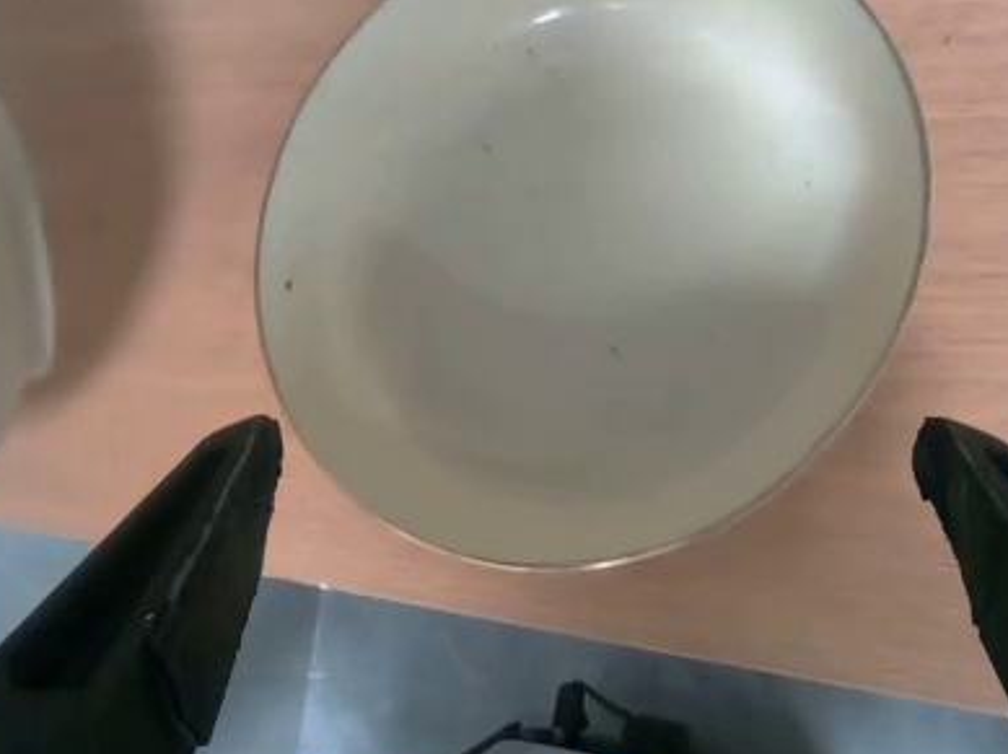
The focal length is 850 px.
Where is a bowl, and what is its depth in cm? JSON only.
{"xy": [599, 205], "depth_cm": 21.1}
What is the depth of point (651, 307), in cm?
20.8
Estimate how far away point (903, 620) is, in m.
0.177
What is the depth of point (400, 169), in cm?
21.2
